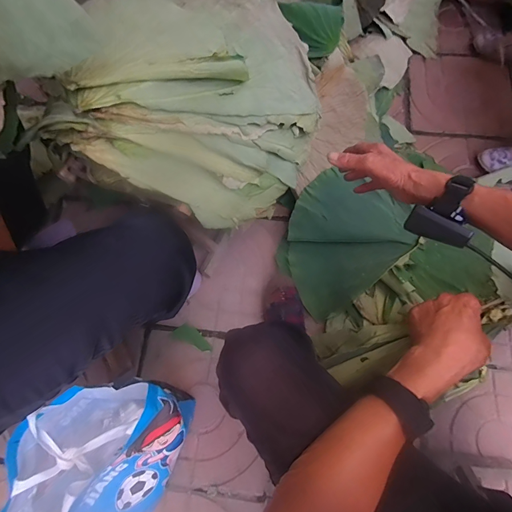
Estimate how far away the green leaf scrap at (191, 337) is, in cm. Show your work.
Edges: (173, 331), (211, 349)
Physical span ≈ 10.0 cm
Span in the image = √((211 − 173)² + (349 − 331)²) = 42 px
Focal length ≈ 340 px
Distance = focal length × physical span ÷ span in the image = 340 × 10.0 ÷ 42 = 81.0 cm
